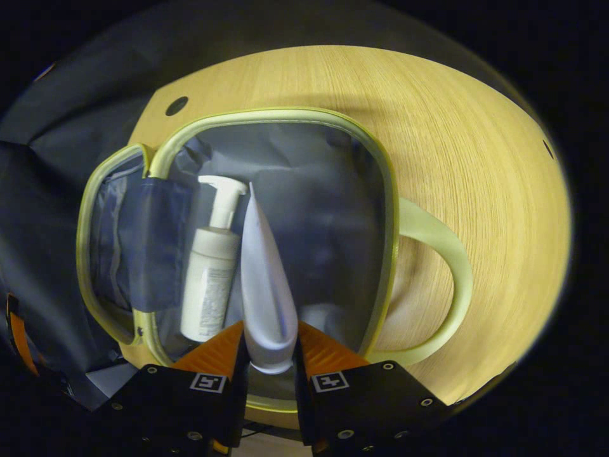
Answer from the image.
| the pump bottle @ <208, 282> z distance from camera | 16.1 centimetres. |
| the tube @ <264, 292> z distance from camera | 9.8 centimetres. |
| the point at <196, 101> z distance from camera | 23.6 centimetres. |
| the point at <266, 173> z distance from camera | 19.0 centimetres. |
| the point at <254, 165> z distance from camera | 19.2 centimetres. |
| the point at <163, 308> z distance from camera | 15.5 centimetres. |
